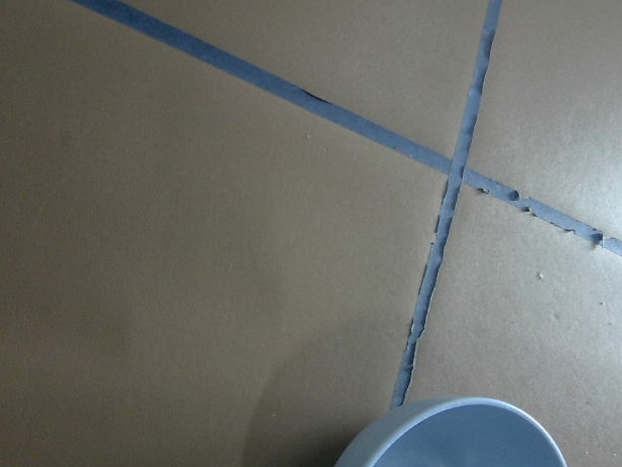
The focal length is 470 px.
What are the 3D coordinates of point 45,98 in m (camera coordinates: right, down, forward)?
(-0.117, -0.059, 0.208)

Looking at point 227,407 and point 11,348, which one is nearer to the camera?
point 11,348

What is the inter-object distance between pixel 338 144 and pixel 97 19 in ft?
0.427

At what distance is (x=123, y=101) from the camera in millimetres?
219

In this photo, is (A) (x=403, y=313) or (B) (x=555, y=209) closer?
(A) (x=403, y=313)

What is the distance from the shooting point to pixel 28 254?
200mm

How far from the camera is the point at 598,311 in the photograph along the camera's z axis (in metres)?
0.318

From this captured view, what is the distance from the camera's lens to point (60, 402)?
200mm

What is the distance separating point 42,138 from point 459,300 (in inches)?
9.13

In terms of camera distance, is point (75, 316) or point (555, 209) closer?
point (75, 316)

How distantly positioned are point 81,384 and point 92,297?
3.8 centimetres

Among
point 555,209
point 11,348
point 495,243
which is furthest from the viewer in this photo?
point 555,209

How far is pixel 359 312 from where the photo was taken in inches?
9.99

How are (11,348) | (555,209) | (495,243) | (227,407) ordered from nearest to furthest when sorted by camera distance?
(11,348), (227,407), (495,243), (555,209)

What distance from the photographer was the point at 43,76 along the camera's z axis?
0.682 ft

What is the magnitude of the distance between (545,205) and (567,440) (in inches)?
6.03

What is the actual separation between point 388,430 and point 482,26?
25.0 cm

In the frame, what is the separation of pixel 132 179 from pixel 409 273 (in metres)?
0.155

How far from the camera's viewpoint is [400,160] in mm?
270

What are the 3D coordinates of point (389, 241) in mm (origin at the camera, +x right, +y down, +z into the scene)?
(44, 5, 264)

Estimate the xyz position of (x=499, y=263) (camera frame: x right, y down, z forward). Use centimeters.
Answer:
(11.7, 1.9, 29.0)

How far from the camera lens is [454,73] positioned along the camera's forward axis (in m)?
0.289

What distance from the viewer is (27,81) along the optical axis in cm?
20.5
